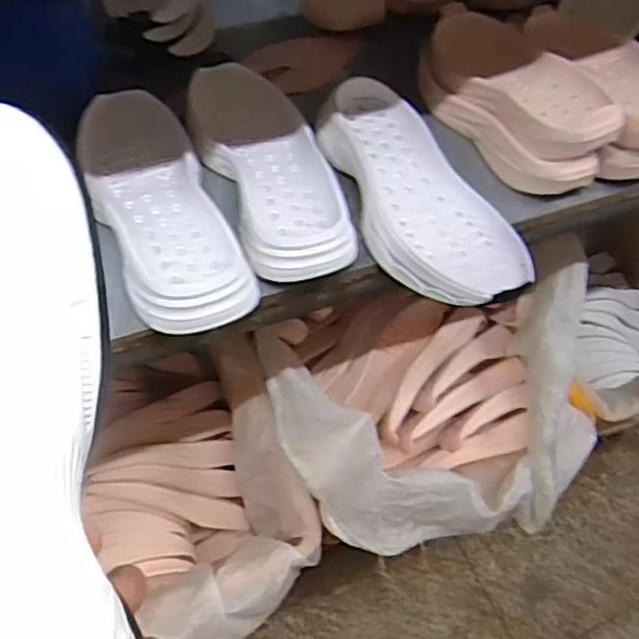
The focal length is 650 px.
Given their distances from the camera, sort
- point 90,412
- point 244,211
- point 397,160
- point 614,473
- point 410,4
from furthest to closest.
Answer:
point 614,473 > point 410,4 > point 397,160 > point 244,211 > point 90,412

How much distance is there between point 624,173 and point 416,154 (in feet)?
0.704

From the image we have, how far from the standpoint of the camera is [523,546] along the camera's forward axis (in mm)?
1413

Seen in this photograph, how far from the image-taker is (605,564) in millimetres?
1389

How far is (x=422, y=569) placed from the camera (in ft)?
4.467

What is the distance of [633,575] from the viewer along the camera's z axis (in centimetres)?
137.7

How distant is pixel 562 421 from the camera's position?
0.878 metres

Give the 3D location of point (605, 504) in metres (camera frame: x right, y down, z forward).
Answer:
(0.648, 0.419, 1.464)

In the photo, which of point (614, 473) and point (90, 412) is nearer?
point (90, 412)

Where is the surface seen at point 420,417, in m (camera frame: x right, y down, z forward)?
(0.143, 0.139, 0.911)

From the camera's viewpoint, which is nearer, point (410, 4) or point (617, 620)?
point (410, 4)

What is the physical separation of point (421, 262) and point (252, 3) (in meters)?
0.553

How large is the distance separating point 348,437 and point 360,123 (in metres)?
0.434

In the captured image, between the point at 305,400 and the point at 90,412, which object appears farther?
the point at 305,400

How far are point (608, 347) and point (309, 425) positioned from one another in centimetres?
72.0

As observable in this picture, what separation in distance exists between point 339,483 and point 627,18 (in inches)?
27.89

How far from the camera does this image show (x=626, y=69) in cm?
68.6

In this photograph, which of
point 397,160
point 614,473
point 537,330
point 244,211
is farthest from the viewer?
point 614,473

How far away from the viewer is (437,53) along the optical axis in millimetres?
746

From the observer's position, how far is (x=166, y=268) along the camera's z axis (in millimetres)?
529

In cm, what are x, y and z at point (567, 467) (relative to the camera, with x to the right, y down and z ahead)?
(34.7, 20.7, 90.2)

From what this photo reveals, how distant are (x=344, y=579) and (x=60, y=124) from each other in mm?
1036

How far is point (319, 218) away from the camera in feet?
1.866
